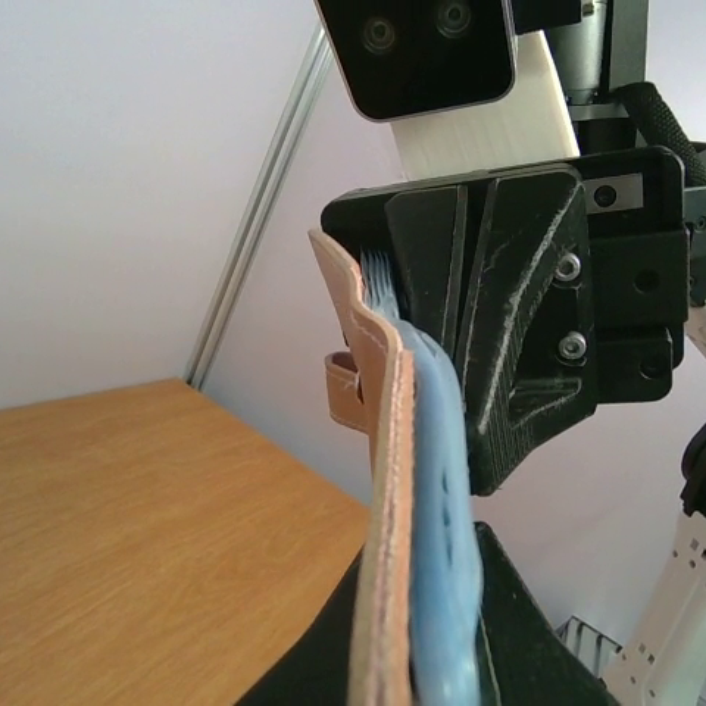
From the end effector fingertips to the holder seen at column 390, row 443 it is 3.0 centimetres.
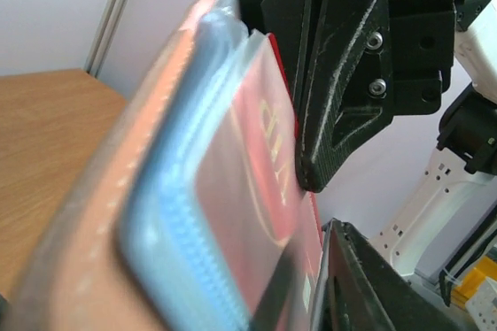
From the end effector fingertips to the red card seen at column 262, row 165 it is 3.4 centimetres.
